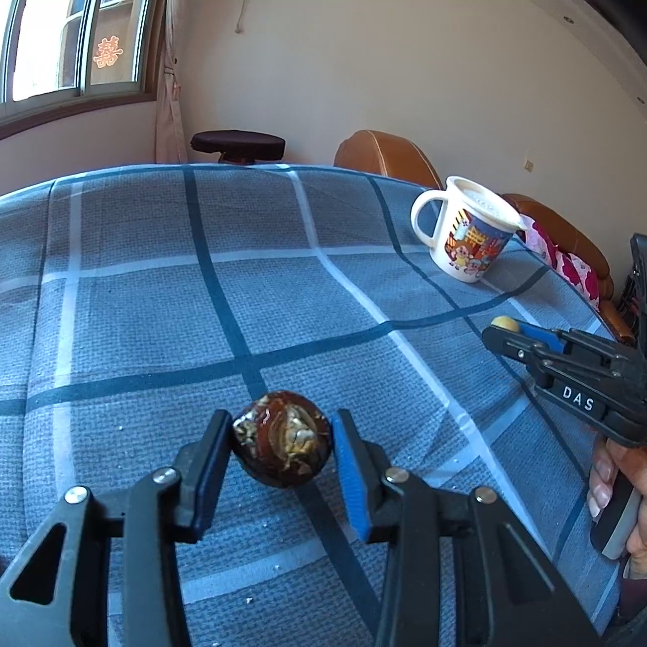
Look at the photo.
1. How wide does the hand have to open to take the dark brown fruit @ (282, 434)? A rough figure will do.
roughly 4 centimetres
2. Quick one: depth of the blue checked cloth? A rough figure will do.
Roughly 16 centimetres.
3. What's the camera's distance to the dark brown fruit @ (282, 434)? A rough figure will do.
11 centimetres from the camera.
